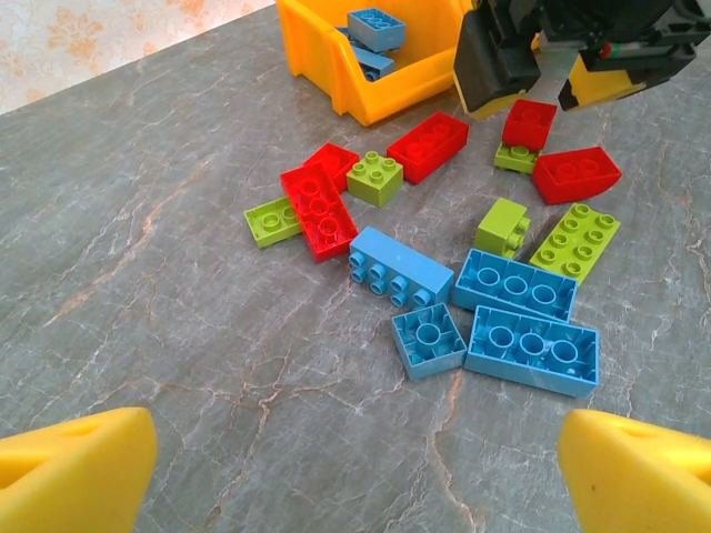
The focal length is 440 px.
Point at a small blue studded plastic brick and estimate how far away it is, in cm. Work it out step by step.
Location: (428, 339)
Opposite edges: (419, 310), (439, 372)
Size in pixels = √((439 − 419)² + (372 − 310)²) = 65 px
Real size ≈ 3.6 cm
Distance from the camera = focal length × real size / size in pixels = 440 × 3.6 / 65 = 24.4 cm
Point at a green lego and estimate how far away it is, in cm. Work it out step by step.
Location: (571, 250)
Opposite edges: (554, 228), (597, 257)
Size in pixels = √((597 − 554)² + (257 − 228)²) = 52 px
Real size ≈ 3.1 cm
Distance from the camera = focal length × real size / size in pixels = 440 × 3.1 / 52 = 26.2 cm
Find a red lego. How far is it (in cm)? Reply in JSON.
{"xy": [436, 141], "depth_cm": 34.2}
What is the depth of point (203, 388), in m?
0.254
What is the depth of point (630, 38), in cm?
22.6
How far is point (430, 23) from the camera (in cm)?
40.1
